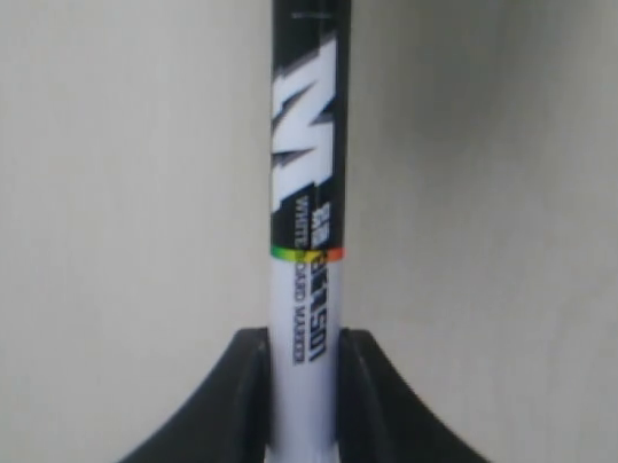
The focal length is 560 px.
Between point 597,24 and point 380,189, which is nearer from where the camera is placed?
point 597,24

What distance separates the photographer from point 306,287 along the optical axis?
102 millimetres

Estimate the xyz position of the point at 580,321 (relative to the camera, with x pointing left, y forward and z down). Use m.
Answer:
(-0.063, 0.134, 0.021)

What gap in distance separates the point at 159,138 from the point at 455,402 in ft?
0.379

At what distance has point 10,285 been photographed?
0.753ft

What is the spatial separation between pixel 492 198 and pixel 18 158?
0.545 ft

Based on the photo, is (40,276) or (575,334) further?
(40,276)

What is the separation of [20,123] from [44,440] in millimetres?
140

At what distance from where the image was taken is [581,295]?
0.433ft

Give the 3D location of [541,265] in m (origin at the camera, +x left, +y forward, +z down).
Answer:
(-0.055, 0.134, 0.008)

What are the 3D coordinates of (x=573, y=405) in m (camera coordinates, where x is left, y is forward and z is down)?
(-0.064, 0.140, 0.042)

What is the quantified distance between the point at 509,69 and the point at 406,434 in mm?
85

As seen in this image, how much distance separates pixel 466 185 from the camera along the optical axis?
136 millimetres

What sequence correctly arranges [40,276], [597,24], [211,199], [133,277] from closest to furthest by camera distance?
[597,24], [211,199], [133,277], [40,276]

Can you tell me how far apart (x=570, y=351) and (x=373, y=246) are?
0.053 meters

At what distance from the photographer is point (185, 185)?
17.5 cm

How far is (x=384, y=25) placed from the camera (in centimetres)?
13.4

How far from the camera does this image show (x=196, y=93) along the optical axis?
0.535 ft

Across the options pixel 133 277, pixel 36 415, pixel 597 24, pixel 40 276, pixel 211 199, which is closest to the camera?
pixel 597 24

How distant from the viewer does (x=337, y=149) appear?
0.098m

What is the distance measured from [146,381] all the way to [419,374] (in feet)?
0.344

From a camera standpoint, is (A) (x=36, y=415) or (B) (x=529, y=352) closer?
(B) (x=529, y=352)

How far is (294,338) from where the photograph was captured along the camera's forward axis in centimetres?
10.4
